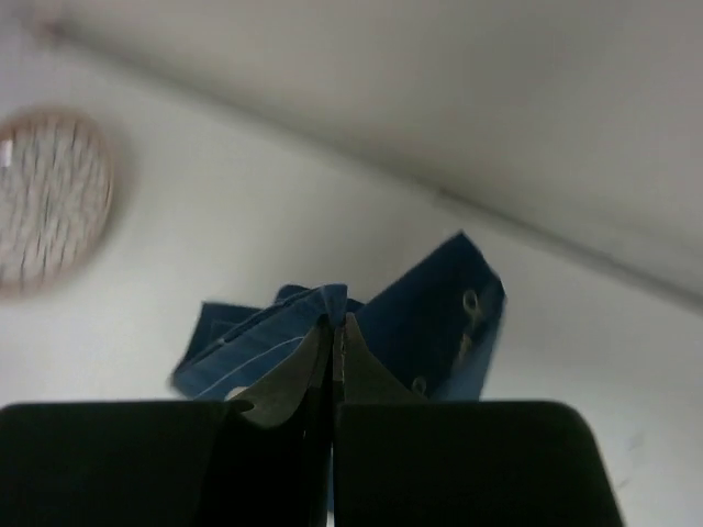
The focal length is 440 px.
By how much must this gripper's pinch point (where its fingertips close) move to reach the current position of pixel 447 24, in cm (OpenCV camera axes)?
(6.9, -18.4, 14.3)

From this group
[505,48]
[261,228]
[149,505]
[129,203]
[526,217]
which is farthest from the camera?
[129,203]

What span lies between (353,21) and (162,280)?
292mm

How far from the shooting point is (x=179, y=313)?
0.41 metres

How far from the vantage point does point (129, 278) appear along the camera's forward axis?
0.43 metres

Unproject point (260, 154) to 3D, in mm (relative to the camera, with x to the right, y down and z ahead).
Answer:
(-94, -114, 440)

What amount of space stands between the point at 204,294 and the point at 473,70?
0.30 meters

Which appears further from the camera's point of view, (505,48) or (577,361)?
(577,361)

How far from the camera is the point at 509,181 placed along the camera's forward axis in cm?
36.3

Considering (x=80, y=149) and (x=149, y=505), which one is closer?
(x=149, y=505)

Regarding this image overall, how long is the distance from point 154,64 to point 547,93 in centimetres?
43.8

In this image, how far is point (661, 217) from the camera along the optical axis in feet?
1.02

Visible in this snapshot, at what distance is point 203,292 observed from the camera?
414 mm

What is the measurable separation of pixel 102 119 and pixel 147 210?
14.0cm

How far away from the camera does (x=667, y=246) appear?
0.33 m

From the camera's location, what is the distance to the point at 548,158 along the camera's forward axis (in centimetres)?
32.4

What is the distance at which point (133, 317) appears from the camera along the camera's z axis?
0.42m

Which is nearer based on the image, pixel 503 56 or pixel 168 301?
pixel 503 56

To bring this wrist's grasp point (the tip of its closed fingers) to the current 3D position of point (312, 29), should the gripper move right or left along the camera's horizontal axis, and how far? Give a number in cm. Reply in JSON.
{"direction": "left", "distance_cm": 2.8}

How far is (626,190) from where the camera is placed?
309 millimetres

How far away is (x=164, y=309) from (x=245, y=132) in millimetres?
197

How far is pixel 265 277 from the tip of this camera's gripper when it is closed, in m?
0.27

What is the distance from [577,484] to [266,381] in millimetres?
67

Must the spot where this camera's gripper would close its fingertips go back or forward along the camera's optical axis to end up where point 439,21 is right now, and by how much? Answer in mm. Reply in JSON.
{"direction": "forward", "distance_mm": 145}

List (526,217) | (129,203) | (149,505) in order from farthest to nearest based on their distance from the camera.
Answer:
(129,203)
(526,217)
(149,505)

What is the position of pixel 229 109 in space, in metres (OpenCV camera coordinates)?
(-0.133, -0.169, 0.462)

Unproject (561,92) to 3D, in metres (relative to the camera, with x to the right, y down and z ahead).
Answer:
(0.138, -0.115, 0.284)
